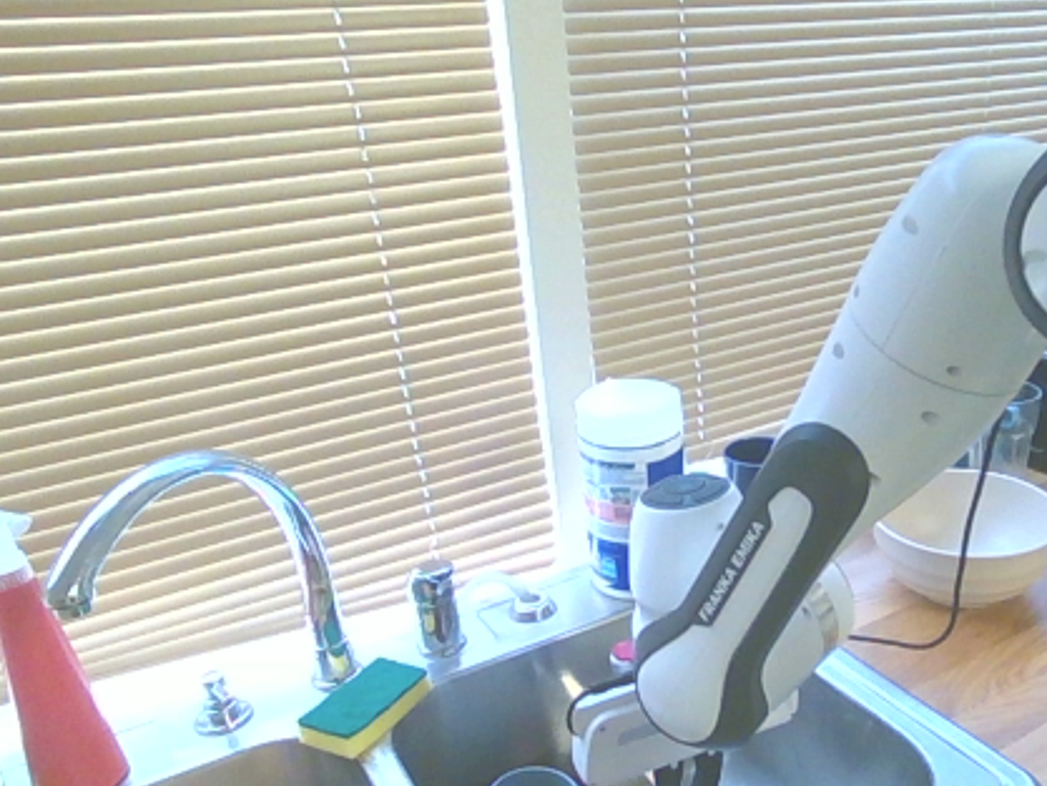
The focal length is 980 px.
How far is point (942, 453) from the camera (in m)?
0.543
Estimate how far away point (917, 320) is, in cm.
50.2
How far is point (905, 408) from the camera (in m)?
0.526
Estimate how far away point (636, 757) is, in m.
0.806
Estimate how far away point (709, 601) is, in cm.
59.9
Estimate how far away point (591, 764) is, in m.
0.788
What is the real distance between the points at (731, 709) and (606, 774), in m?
0.228
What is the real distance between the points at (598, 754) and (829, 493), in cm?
36.1
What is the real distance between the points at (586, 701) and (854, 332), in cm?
39.3
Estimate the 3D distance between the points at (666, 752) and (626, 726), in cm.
5.3
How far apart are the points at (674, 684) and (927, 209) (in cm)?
32.3
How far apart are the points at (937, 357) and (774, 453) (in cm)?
10.4
